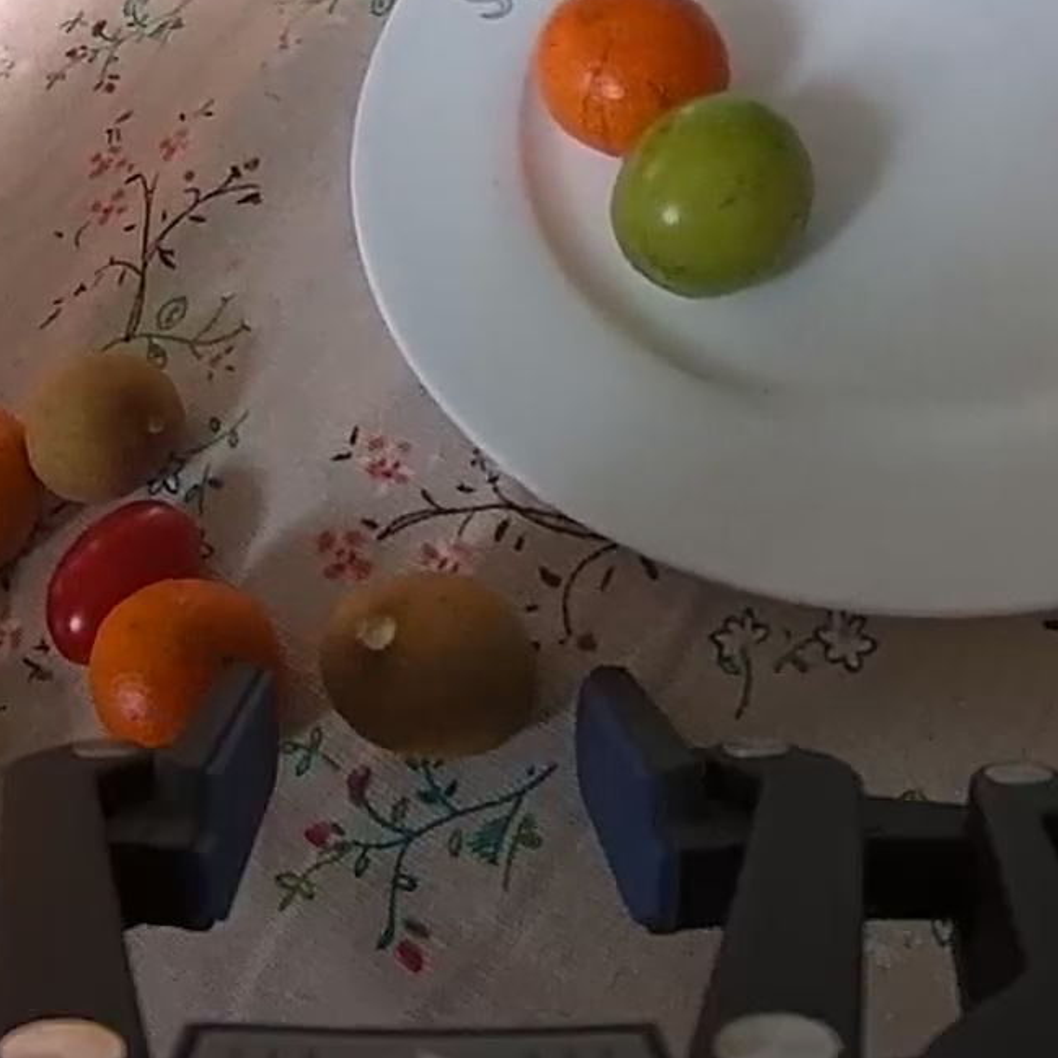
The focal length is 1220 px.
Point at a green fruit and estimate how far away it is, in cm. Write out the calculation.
Location: (719, 178)
Edges: (614, 229), (809, 164)
Apparent span = sqrt((809 - 614)^2 + (229 - 164)^2) = 206 px
Physical span ≈ 3.2 cm
Depth = focal length * physical span / apparent span = 1220 * 3.2 / 206 = 19.0 cm
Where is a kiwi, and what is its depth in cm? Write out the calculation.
Location: (429, 664)
Edges: (320, 665), (537, 665)
Apparent span = 537 - 320 = 217 px
Physical span ≈ 3.0 cm
Depth = focal length * physical span / apparent span = 1220 * 3.0 / 217 = 16.9 cm
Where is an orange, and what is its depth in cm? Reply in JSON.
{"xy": [618, 52], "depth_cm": 19.6}
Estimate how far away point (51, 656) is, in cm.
20.7
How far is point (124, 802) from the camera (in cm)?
9.5
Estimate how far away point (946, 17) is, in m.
0.21
